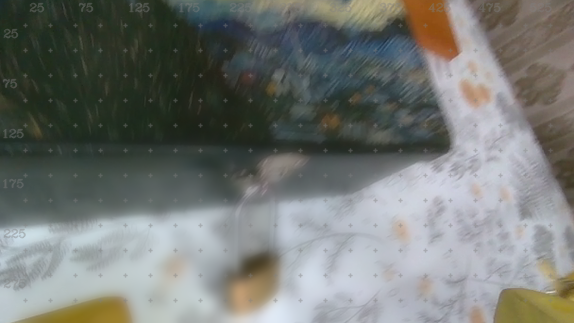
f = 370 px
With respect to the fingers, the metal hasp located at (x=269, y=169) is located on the left.
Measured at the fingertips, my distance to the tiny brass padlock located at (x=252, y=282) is 9.3 cm.
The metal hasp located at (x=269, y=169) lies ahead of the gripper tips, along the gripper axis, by 6.5 cm.
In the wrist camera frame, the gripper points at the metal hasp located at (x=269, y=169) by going up.
